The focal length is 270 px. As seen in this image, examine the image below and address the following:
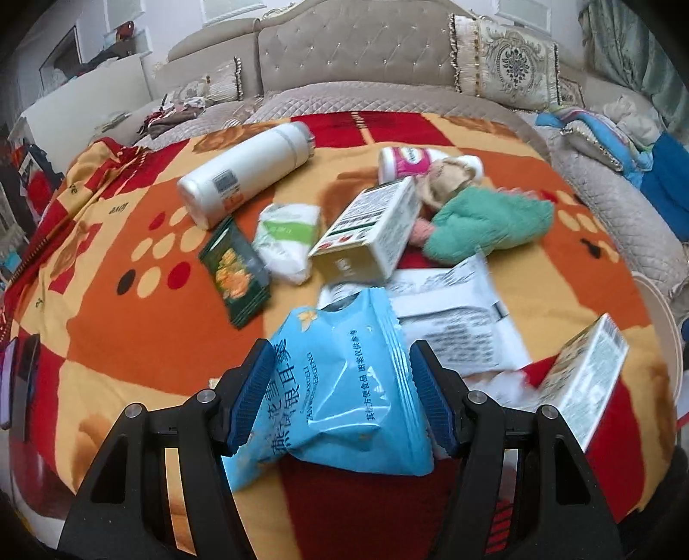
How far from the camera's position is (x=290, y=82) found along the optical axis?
3.946ft

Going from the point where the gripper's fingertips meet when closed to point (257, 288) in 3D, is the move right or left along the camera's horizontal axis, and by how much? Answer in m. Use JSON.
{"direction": "left", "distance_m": 0.057}

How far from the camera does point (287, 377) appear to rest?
113 millimetres

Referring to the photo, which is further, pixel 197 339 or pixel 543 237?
pixel 543 237

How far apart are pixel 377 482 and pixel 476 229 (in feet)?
0.562

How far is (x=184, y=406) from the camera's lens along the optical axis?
6.7cm

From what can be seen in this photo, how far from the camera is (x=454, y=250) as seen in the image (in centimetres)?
17.6

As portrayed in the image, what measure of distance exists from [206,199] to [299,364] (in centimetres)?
18.6

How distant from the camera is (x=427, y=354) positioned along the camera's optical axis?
0.098 m

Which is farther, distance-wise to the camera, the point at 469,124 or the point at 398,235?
the point at 469,124

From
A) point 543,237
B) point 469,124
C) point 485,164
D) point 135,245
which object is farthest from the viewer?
point 469,124

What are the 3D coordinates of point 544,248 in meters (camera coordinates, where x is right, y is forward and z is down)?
(0.200, 0.203, -0.032)

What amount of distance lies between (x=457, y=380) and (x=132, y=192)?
546mm

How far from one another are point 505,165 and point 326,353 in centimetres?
37.1

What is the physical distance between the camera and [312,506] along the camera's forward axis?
0.344ft

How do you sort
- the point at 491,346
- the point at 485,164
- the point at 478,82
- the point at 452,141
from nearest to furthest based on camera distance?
the point at 491,346, the point at 485,164, the point at 452,141, the point at 478,82

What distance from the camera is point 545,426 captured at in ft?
0.177

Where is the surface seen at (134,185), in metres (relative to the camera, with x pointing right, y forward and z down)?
(-0.404, 0.377, -0.187)

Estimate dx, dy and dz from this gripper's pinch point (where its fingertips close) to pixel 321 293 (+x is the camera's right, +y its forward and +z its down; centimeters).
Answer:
(-1.4, 5.8, -2.6)

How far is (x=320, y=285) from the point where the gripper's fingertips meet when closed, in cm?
7.6

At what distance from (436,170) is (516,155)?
264 mm

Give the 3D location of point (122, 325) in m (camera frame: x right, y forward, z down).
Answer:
(-0.207, 0.185, 0.041)

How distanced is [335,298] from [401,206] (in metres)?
0.079

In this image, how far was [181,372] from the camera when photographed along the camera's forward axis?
0.519 ft

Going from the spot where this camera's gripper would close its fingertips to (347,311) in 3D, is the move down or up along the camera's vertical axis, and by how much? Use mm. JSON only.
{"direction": "up", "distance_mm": 22}

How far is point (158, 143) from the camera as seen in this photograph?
90.0 cm

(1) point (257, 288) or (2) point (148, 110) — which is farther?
(2) point (148, 110)
